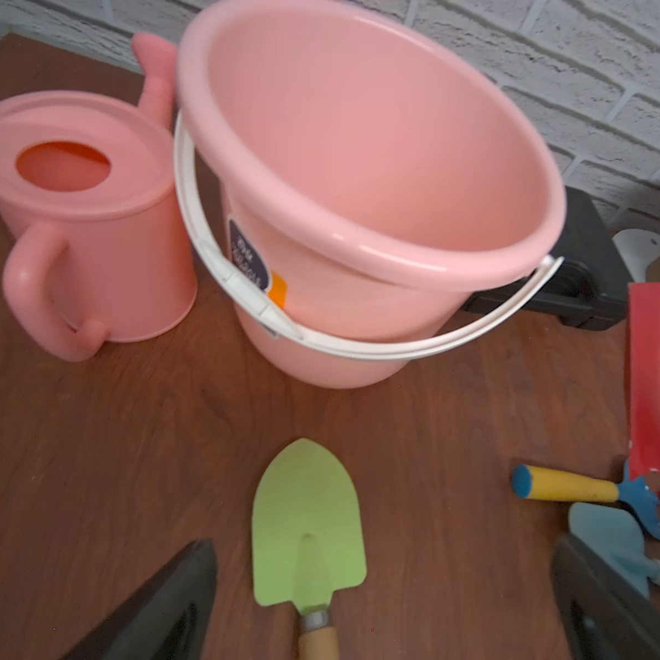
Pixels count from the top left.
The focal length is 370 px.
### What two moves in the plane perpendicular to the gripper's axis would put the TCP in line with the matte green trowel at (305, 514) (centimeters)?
left: 5.5, down: 12.7

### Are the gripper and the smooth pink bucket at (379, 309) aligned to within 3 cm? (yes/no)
Yes

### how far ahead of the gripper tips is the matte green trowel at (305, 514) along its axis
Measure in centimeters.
11.4

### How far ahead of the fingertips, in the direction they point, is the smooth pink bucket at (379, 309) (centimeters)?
11.1

